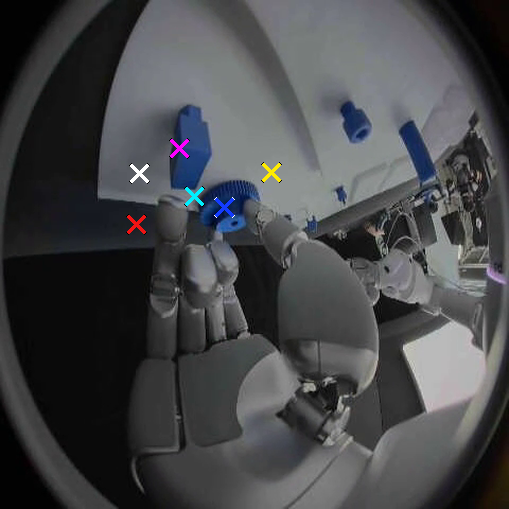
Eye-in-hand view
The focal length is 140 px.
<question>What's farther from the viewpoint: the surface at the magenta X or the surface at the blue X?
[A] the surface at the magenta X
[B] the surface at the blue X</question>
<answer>B</answer>
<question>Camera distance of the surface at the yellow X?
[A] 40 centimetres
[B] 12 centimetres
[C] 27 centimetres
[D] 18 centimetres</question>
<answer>B</answer>
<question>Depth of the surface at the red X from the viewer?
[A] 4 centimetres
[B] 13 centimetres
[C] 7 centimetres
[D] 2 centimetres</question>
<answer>B</answer>
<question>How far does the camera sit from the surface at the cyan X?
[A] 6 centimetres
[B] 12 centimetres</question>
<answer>B</answer>
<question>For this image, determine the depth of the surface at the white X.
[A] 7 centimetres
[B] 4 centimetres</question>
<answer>A</answer>
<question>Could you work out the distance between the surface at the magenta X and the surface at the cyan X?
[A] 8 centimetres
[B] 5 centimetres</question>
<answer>A</answer>
